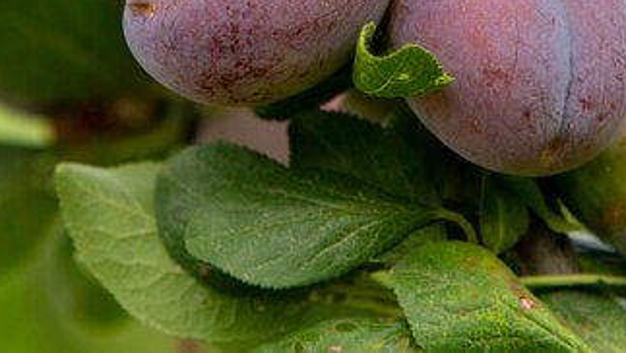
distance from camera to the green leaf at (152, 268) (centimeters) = 37.1
